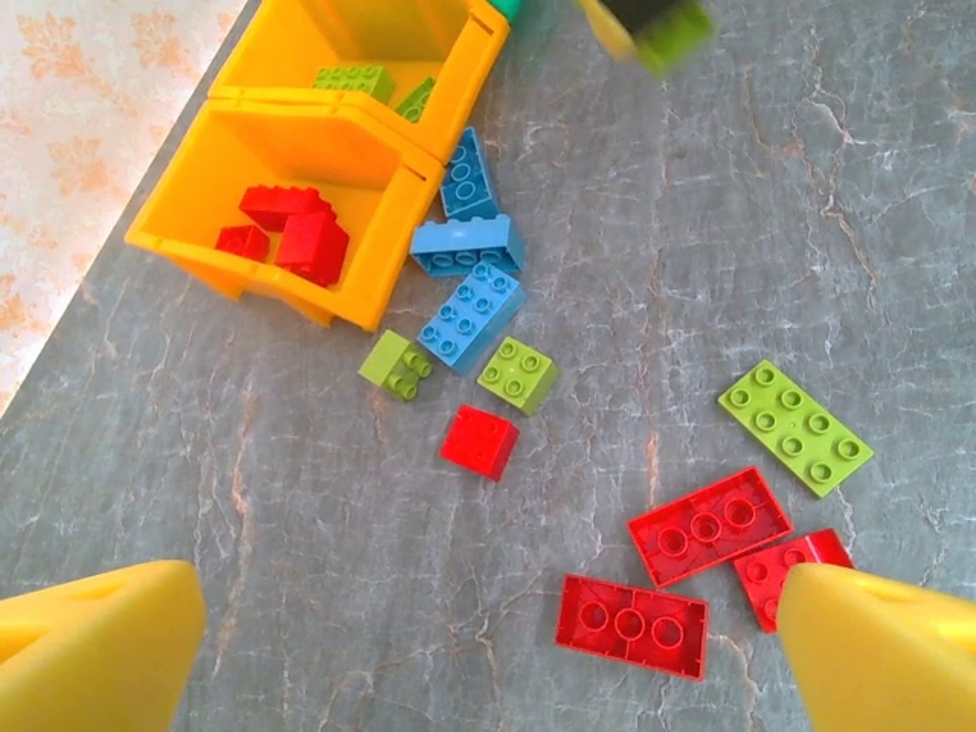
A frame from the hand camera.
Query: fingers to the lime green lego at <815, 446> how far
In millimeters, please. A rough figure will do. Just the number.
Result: 238
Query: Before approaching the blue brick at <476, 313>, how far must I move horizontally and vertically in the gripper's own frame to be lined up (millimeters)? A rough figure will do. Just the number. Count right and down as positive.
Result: [-8, 53]
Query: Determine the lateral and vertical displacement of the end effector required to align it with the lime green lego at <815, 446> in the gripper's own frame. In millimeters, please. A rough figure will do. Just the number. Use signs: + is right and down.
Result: [151, 81]
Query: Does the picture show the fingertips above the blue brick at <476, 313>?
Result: no
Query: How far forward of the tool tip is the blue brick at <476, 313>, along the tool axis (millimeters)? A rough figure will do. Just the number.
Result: 262
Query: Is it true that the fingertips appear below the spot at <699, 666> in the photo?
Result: no
